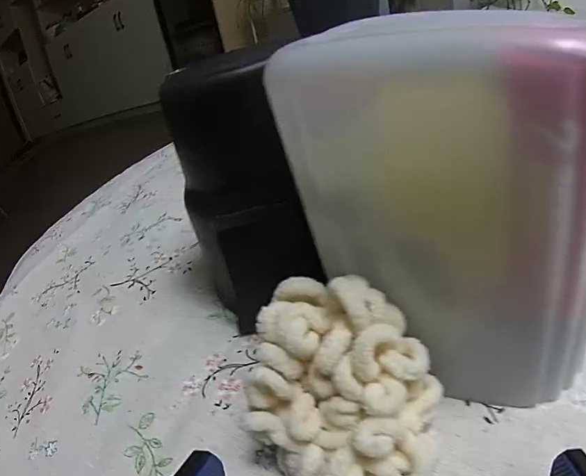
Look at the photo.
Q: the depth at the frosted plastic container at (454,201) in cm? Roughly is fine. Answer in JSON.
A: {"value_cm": 10}
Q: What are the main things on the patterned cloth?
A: A curly cream puff, a black object, a translucent container
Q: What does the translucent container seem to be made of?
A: It seems to be made of plastic.
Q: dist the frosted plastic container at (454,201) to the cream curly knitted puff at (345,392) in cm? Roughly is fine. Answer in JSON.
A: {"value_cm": 6}
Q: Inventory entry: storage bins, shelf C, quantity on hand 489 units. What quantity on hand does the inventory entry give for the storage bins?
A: 489 units
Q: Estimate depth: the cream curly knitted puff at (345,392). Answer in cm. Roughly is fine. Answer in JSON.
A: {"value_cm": 12}
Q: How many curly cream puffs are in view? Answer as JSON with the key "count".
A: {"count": 1}
